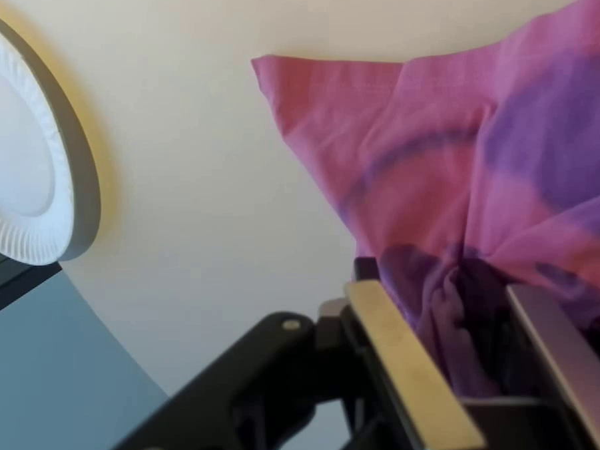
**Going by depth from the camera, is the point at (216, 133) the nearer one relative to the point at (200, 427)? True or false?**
False.

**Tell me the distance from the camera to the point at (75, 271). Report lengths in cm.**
48.2

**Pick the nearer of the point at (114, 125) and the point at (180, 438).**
point at (180, 438)

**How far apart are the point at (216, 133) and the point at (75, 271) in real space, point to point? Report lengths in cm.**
25.7

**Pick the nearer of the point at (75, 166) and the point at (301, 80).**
point at (301, 80)

